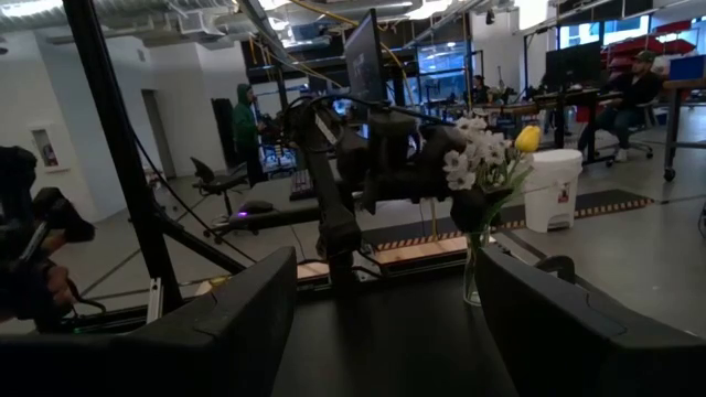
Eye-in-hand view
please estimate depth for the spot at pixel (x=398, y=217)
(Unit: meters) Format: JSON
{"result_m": 3.606}
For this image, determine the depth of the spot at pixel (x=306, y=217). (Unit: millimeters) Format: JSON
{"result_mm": 1215}
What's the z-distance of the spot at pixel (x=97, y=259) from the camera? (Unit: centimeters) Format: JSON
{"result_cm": 367.0}
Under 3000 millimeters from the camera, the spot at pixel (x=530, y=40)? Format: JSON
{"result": false}
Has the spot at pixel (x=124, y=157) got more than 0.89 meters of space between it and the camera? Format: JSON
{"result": false}
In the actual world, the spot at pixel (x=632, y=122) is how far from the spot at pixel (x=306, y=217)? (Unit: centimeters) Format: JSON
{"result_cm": 501.8}
